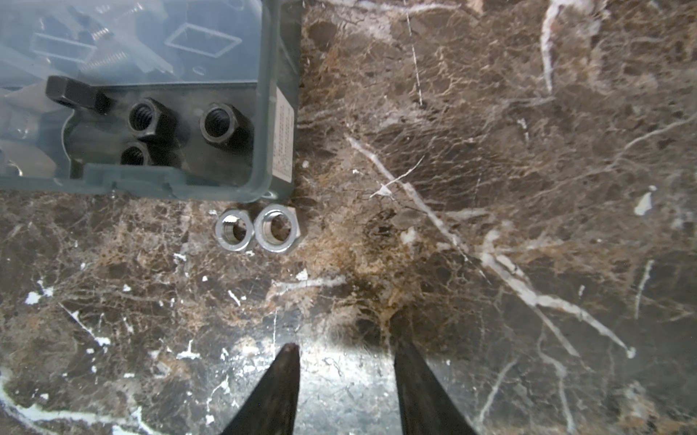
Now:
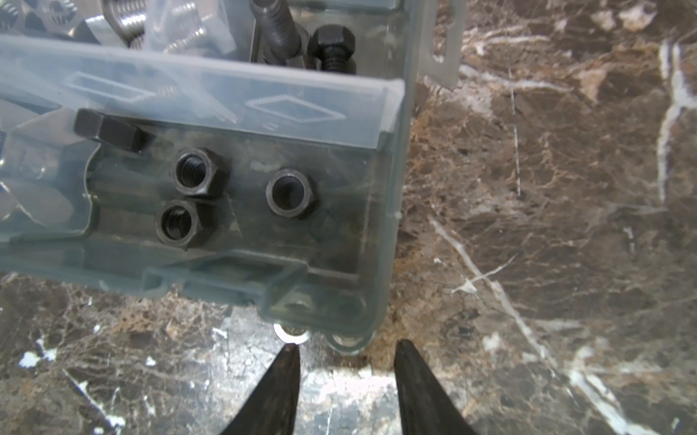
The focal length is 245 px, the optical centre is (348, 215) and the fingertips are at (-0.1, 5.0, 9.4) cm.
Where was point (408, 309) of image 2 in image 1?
[333, 217]
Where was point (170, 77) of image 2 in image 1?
[99, 22]
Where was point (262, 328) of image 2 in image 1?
[214, 248]
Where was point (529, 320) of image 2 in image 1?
[440, 213]
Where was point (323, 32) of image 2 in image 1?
out of view
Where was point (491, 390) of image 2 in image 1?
[411, 279]
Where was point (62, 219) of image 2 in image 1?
[48, 173]
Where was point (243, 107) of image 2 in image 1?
[167, 49]
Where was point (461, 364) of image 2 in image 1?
[383, 259]
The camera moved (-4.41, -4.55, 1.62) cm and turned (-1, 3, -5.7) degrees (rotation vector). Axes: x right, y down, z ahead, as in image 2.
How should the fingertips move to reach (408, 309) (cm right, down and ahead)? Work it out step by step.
Same point in image 1: (333, 217)
Lens distortion: small
Without the rotation = (333, 217) rotated by (1, -3, 5.7) degrees = (320, 211)
Parallax in y = 211 − 309 = -98 px
Pixels from centre = 211 − 215 = -4 px
Depth = (focal length × move down − pixels from centre × move ahead) ÷ parallax = (245 × (-4.55) − (-4) × 1.62) ÷ (-98) = (-1114.75 − (-6.48)) ÷ (-98) = -1108.27 ÷ (-98) = 11.3 cm
Right of the camera ≈ 2.7 cm
Down from the camera ≈ 4.0 cm
Offset = (right, down, depth) − fingertips = (2.7, 4.0, 11.3) − (-0.1, 5.0, 9.4) = (2.8, -1.0, 1.9) cm
Between the fingers? no
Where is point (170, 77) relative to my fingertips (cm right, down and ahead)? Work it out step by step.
Same point in image 1: (99, 22)
Lens distortion: small
Without the rotation = (99, 22) rotated by (1, -3, 5.7) degrees = (90, -22)
Parallax in y = -22 − 77 = -99 px
Pixels from centre = -22 − 215 = -237 px
Depth = (focal length × move down − pixels from centre × move ahead) ÷ parallax = (245 × (-4.55) − (-237) × 1.62) ÷ (-99) = (-1114.75 − (-383.94)) ÷ (-99) = -730.81 ÷ (-99) = 7.4 cm
Right of the camera ≈ -5.4 cm
Down from the camera ≈ -3.9 cm
Offset = (right, down, depth) − fingertips = (-5.4, -3.9, 7.4) − (-0.1, 5.0, 9.4) = (-5.3, -8.9, -2.0) cm
Between the fingers? no
